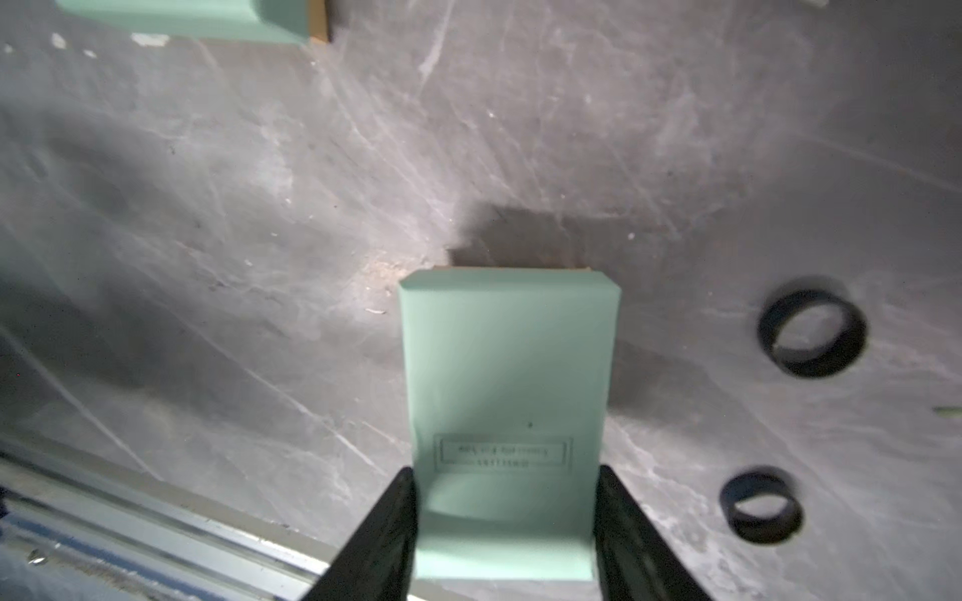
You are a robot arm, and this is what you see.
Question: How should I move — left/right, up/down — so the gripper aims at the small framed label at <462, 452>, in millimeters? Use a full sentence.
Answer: Pointing the fingers straight at the small framed label at <462, 452> calls for a shift of 9 mm to the left and 14 mm up.

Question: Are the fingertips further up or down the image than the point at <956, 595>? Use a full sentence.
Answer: In the image, the fingertips appear further up.

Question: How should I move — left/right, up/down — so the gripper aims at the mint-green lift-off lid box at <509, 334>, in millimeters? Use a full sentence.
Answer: Pointing the fingers straight at the mint-green lift-off lid box at <509, 334> calls for a shift of 3 mm to the right and 43 mm up.

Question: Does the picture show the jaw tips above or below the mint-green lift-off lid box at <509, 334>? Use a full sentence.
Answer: The jaw tips appear below the mint-green lift-off lid box at <509, 334> in the picture.

